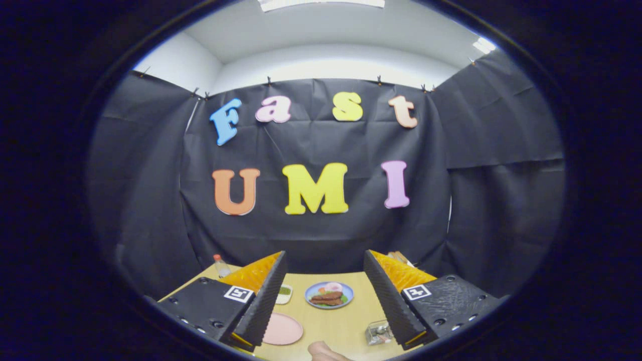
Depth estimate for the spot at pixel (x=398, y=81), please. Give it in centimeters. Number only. 90.7
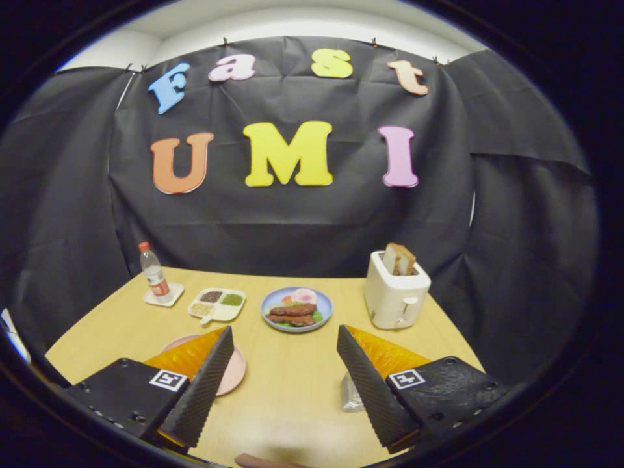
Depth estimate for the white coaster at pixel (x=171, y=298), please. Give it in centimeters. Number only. 55.2
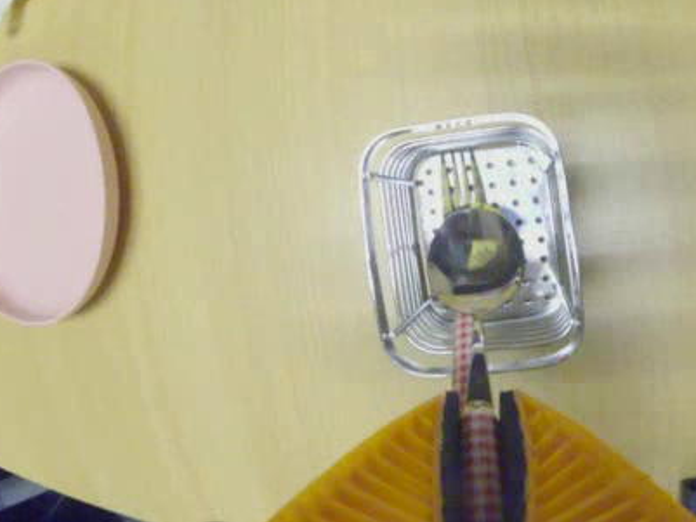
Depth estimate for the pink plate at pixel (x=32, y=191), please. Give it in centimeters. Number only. 39.3
